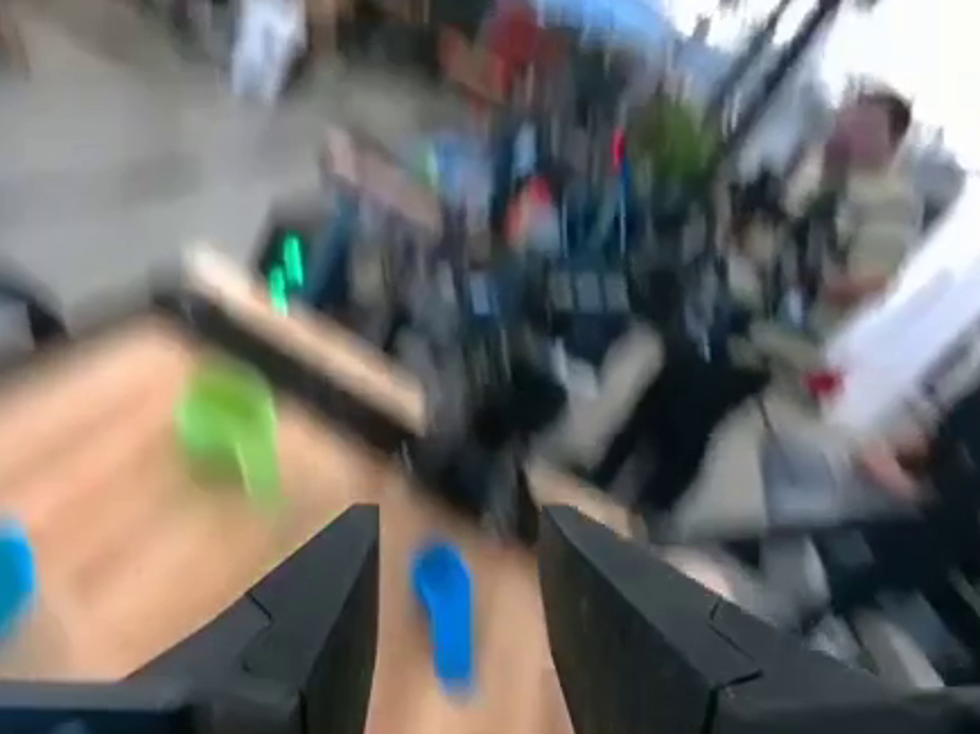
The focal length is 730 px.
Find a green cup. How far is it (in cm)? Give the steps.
Position in the image: (229, 405)
Opposite edges: (179, 432), (274, 429)
Size in the image = √((274 - 179)² + (432 - 429)²) = 95 px
True size ≈ 7.7 cm
Depth = focal length × true size / size in the image = 730 × 7.7 / 95 = 59.2 cm
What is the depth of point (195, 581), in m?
0.514
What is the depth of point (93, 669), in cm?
42.6
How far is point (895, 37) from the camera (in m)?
4.105
